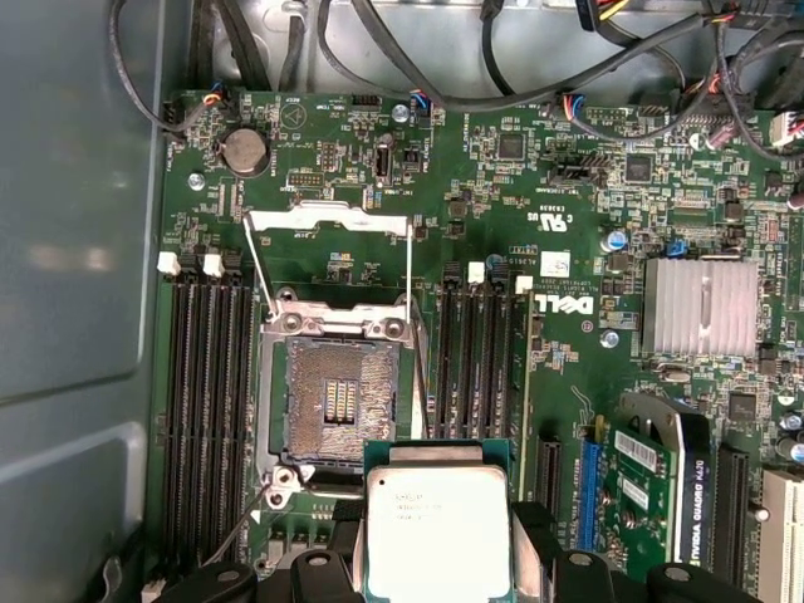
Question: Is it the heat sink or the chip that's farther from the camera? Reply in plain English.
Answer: My answer is the heat sink.

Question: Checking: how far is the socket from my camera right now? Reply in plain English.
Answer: Looks like 9.0 in.

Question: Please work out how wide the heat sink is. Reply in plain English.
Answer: roughly 1.8 in

